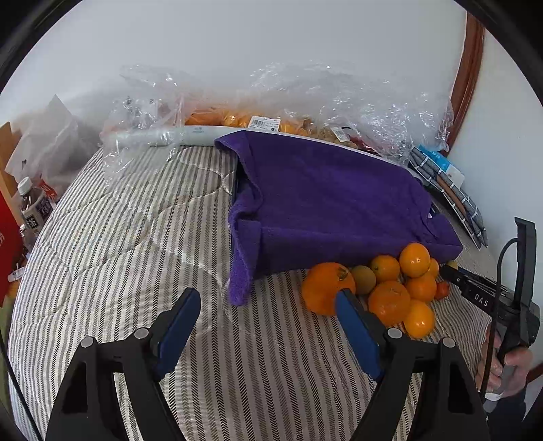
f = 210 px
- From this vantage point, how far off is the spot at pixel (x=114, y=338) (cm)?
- 10.9 cm
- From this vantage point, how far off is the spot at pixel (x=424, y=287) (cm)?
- 16.0 cm
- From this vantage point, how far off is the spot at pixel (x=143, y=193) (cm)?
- 21.5 cm
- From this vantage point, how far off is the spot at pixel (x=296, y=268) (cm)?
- 18.3 cm
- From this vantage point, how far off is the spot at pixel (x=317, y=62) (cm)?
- 33.0 cm
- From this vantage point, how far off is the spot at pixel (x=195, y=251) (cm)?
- 17.8 cm
